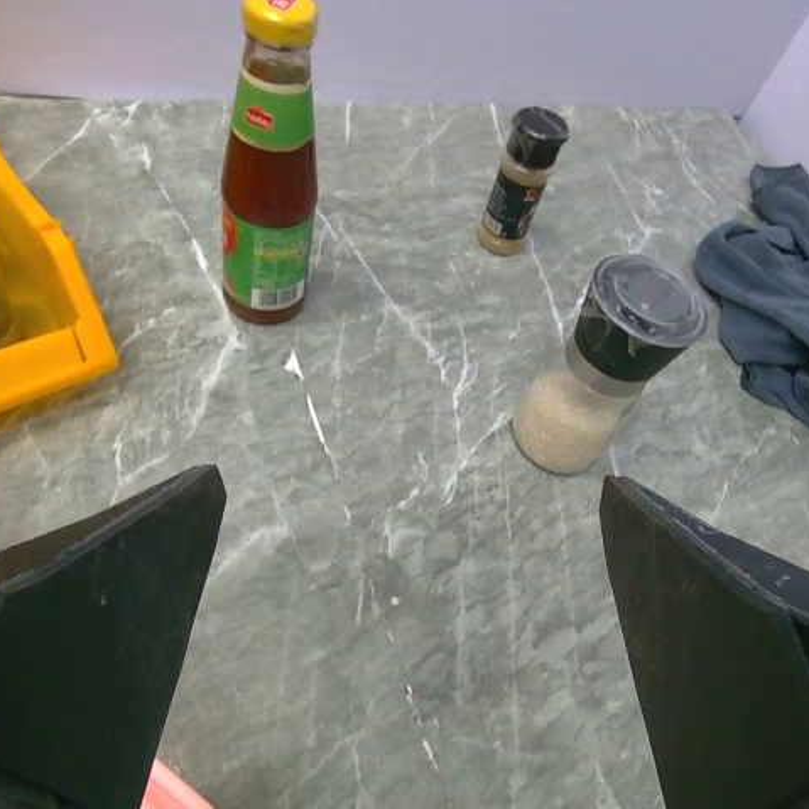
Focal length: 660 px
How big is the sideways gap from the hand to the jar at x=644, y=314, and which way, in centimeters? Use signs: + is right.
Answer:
10.3
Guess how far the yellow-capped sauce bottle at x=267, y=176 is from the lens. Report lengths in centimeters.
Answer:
34.0
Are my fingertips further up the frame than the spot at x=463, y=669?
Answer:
yes
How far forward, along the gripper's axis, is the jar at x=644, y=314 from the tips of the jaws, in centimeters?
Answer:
15.6
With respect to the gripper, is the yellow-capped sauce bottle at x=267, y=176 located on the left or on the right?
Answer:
left
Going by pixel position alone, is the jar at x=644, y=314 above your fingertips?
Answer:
yes
